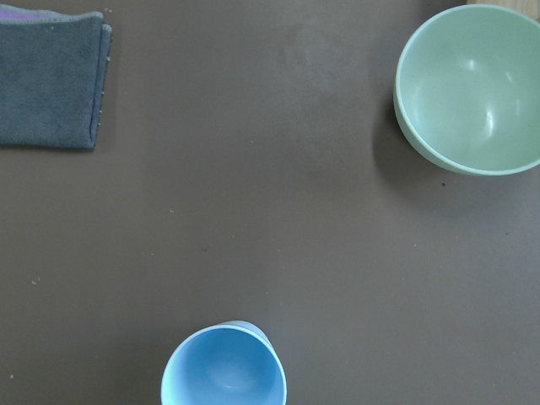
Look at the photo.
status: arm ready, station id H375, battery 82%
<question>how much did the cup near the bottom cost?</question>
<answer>can't tell from a photo</answer>
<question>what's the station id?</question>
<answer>the station id is H375.</answer>
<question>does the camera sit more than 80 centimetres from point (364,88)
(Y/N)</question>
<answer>N</answer>
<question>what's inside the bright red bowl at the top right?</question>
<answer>the bowl at the top right is actually pale green, and it looks empty.</answer>
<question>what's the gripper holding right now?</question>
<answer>no gripper is visible here, and nothing looks like it's being held.</answer>
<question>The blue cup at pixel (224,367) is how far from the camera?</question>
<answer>31.7 centimetres</answer>
